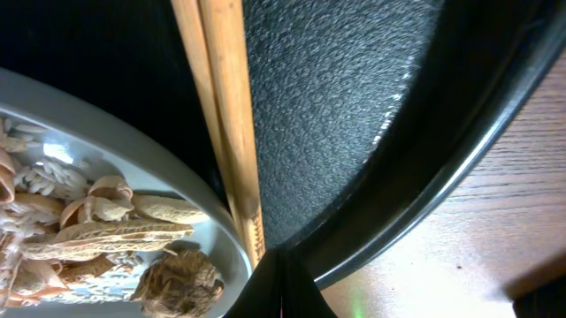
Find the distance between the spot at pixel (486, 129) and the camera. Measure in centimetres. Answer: 7.3 cm
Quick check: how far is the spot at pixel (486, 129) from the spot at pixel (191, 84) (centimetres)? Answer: 7.8 cm
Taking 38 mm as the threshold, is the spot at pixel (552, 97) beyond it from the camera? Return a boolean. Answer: true
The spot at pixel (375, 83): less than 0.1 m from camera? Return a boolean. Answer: true
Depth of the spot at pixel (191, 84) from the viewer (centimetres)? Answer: 7.8 cm
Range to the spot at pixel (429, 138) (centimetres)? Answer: 8.8 cm
